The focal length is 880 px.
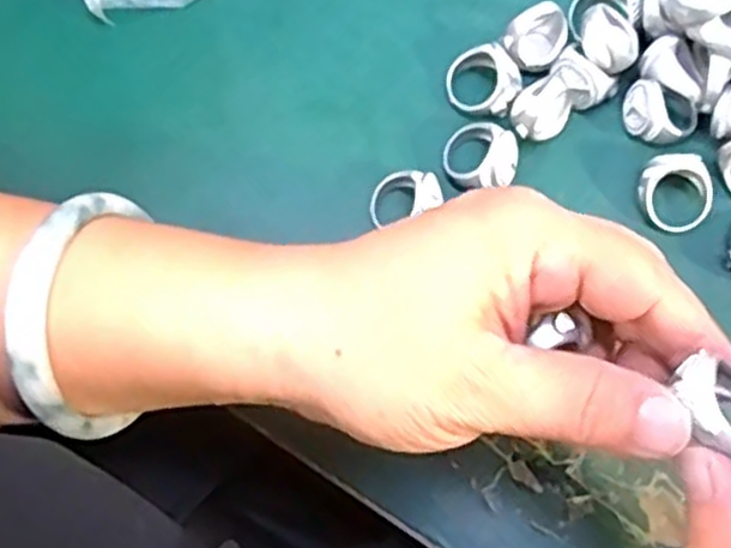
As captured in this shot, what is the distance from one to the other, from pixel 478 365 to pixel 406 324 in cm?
2.0

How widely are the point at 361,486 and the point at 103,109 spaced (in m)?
0.163

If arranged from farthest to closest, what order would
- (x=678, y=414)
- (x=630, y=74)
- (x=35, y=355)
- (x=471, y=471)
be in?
(x=630, y=74)
(x=471, y=471)
(x=35, y=355)
(x=678, y=414)

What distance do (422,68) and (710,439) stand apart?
18.0 centimetres

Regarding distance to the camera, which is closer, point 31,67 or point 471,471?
point 471,471

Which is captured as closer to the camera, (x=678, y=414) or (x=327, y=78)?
(x=678, y=414)

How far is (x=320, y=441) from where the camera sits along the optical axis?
11.38 inches

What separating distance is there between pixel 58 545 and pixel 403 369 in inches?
3.19

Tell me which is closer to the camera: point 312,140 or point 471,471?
point 471,471

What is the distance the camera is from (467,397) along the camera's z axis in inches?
8.05

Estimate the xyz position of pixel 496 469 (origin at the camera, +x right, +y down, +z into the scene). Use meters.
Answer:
(0.043, 0.063, 0.283)

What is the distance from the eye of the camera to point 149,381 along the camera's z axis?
0.763 ft

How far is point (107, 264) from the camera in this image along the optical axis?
0.759 feet

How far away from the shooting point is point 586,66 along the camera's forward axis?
12.25 inches

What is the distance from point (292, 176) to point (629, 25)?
13.4 cm

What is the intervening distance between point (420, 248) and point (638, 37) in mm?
152

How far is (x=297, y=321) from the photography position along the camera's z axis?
21.5cm

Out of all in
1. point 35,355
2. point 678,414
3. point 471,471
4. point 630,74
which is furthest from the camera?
point 630,74

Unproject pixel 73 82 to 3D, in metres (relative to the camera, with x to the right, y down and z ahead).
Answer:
(-0.105, -0.070, 0.330)

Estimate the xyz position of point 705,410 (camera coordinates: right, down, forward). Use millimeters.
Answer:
(81, 33, 205)

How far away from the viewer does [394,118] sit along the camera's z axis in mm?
324

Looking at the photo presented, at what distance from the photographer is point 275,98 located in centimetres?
32.8

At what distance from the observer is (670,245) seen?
30.4cm
